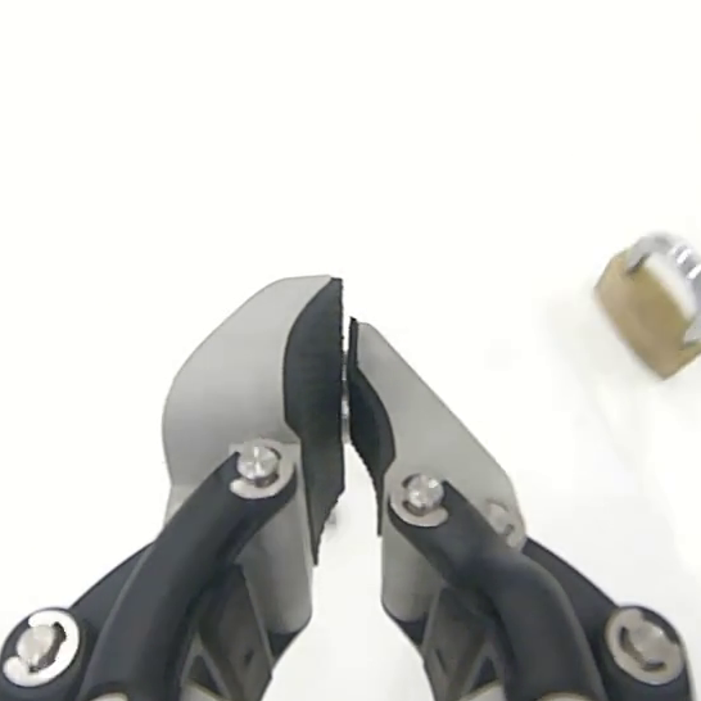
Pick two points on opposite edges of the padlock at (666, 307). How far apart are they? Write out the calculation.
True size ≈ 4.5 cm
Opposite edges: (627, 248), (698, 354)
Apparent size = √((698 - 627)² + (354 - 248)²) = 128 px
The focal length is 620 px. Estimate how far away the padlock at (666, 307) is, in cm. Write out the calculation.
Depth = focal length × true size / apparent size = 620 × 4.5 / 128 = 21.8 cm
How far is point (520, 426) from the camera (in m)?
0.235
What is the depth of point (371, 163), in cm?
28.3
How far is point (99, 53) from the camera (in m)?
0.328
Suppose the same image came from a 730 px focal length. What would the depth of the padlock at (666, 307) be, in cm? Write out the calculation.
Depth = focal length × true size / apparent size = 730 × 4.5 / 128 = 25.7 cm
